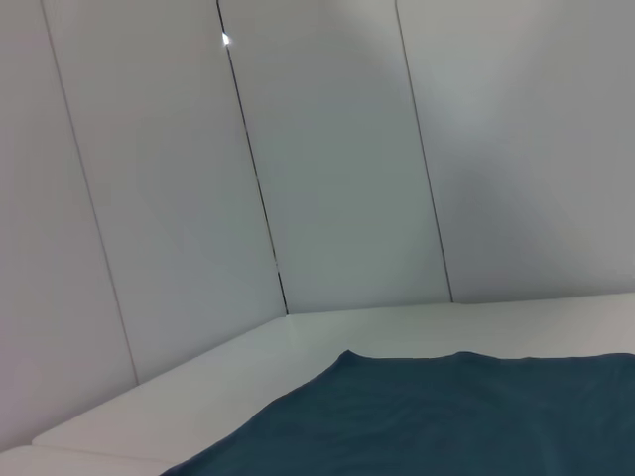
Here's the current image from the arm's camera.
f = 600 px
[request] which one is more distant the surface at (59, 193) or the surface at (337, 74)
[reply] the surface at (337, 74)
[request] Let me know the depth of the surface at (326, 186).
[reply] around 1.178m
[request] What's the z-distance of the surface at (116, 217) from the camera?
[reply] around 1.006m
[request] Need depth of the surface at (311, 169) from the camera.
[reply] around 1.189m
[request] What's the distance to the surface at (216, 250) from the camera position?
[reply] around 1.178m
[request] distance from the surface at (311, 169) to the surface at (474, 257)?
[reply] around 0.366m
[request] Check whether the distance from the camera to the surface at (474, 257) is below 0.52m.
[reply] no
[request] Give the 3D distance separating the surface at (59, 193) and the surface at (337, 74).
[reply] around 0.520m
